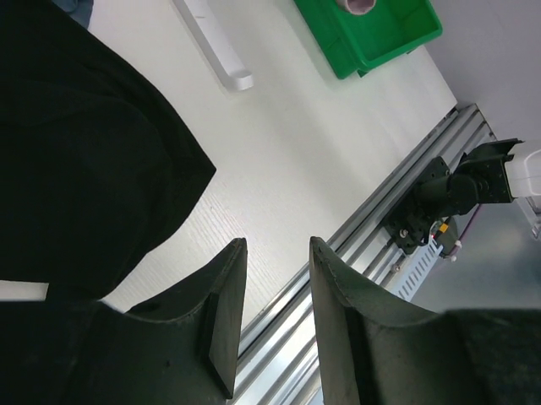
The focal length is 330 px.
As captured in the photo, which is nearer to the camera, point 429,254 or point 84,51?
point 84,51

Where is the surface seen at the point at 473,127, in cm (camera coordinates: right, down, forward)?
(41.0, -15.5, 67.4)

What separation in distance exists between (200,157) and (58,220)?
149 mm

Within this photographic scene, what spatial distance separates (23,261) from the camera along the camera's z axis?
0.847 feet

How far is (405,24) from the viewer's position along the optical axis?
0.604 metres

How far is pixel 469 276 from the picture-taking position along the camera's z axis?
56.4cm

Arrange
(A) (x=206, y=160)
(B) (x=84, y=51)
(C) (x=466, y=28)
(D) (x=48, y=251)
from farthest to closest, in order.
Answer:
1. (C) (x=466, y=28)
2. (A) (x=206, y=160)
3. (B) (x=84, y=51)
4. (D) (x=48, y=251)

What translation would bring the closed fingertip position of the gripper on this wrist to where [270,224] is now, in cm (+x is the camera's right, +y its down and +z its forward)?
(-0.6, 0.6, 25.2)

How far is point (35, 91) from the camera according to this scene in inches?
10.42

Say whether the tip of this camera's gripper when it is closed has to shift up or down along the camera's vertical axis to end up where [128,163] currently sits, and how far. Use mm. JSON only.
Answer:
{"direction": "up", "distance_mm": 54}

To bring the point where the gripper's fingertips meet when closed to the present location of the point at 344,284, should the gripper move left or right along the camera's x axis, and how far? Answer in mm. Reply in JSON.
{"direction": "right", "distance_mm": 18}

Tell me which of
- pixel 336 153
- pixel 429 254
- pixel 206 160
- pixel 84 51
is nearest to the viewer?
pixel 84 51

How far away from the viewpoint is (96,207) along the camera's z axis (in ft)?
0.933

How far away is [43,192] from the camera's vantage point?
268 millimetres

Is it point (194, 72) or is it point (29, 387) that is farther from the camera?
point (194, 72)

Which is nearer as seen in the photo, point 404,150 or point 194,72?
point 194,72

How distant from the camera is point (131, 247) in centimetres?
30.2

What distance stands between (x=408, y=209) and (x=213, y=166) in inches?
12.39

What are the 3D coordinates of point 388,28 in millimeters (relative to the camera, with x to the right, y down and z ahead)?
(207, -320, 597)

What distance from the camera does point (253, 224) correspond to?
0.390 m

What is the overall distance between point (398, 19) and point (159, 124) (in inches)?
20.22

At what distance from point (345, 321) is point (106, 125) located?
289mm

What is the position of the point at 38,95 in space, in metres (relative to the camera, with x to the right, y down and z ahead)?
(-0.192, -0.087, 0.265)

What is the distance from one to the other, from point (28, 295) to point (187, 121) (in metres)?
0.225

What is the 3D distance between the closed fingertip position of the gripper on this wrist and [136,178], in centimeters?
19.9

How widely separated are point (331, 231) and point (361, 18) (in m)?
0.384

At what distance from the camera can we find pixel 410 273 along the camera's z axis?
495 millimetres
